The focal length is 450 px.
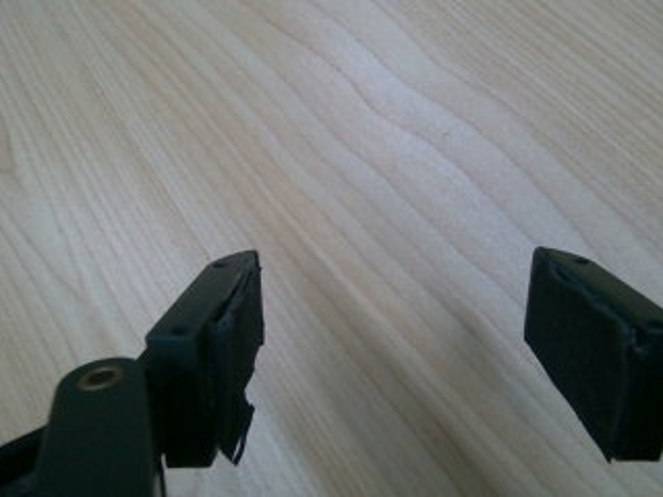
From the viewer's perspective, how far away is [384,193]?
138 mm

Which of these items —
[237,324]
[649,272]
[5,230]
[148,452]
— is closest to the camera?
[148,452]

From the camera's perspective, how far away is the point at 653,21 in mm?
145

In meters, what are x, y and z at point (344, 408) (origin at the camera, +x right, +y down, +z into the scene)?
(0.004, 0.043, 0.121)

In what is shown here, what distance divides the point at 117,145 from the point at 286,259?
7.1 cm

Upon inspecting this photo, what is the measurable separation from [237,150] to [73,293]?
66 millimetres

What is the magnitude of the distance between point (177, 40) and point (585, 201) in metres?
0.148

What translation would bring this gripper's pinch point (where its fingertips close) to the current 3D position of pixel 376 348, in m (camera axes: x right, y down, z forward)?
(-0.003, 0.021, 0.013)

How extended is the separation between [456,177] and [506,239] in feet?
0.080

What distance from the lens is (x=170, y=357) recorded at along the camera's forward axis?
2.59 inches

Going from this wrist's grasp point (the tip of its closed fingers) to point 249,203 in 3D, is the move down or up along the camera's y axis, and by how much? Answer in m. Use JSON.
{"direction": "up", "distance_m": 0.020}

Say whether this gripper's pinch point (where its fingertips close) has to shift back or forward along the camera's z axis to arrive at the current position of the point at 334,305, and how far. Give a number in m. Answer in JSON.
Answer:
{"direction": "forward", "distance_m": 0.018}

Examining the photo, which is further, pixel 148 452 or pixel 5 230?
pixel 5 230

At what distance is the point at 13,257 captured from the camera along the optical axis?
0.476 ft

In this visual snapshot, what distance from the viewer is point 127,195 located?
147 mm

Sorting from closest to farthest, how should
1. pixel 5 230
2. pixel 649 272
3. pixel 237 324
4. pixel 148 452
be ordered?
pixel 148 452, pixel 237 324, pixel 649 272, pixel 5 230

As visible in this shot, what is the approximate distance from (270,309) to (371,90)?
79 millimetres

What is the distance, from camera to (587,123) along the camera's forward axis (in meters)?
0.137

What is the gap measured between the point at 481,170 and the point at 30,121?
0.502ft

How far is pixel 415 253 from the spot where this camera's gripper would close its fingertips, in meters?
0.022

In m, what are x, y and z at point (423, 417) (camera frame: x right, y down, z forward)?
(0.025, 0.045, 0.118)

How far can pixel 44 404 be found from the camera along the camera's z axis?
13.0 centimetres

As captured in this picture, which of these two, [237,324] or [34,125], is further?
[34,125]

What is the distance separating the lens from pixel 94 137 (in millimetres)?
155

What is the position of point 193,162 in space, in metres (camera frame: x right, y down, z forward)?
(-0.044, -0.028, 0.148)

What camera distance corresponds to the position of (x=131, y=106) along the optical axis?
157 mm

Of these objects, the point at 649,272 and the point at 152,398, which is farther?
the point at 649,272
